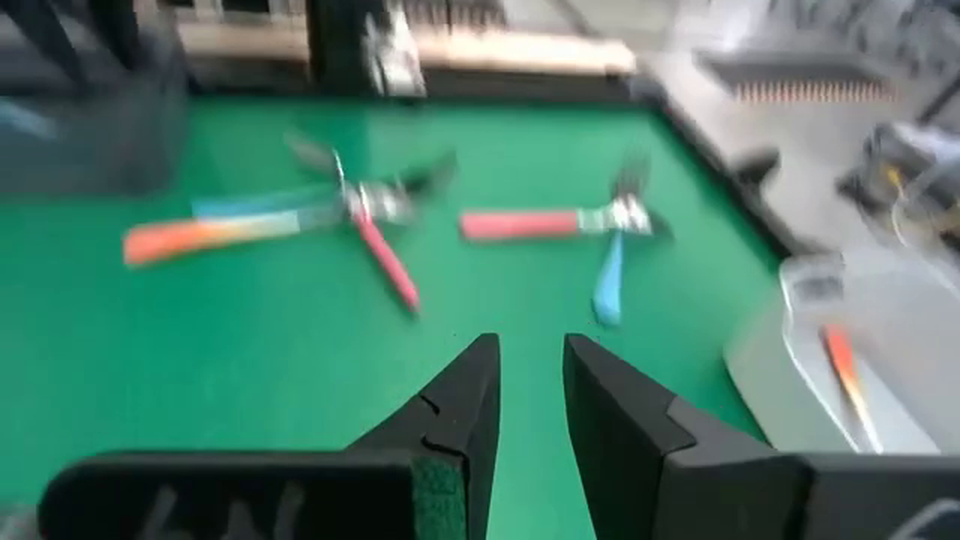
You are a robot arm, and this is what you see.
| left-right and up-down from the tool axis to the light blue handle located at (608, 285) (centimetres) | 8.9 to the right; 9.3 down |
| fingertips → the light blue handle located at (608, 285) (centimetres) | 30.1 |
